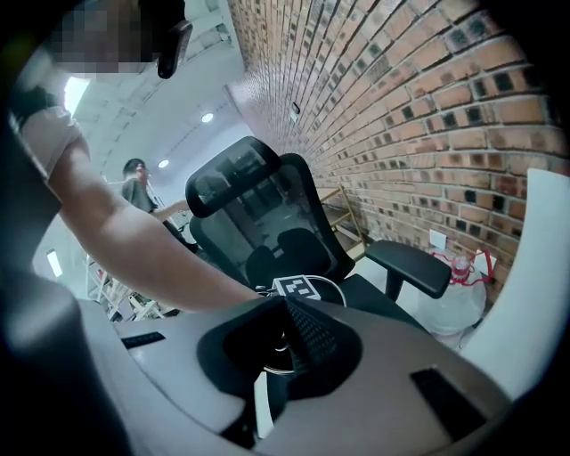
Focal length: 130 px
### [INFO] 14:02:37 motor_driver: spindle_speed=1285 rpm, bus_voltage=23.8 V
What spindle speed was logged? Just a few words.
1285 rpm

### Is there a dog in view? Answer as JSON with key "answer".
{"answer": "no"}

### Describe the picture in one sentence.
A fisheye view shows a black mesh office chair near a brick wall, with a person's bare arm reaching in from the left and another person in the background.

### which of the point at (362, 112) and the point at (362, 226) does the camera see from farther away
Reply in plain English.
For the point at (362, 112) versus the point at (362, 226), the deeper object is the point at (362, 226).

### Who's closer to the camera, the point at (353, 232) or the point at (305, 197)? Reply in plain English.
The nearer to the camera, of the point at (353, 232) and the point at (305, 197), is the point at (305, 197).

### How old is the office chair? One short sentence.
The photo can't tell me how old the chair is.

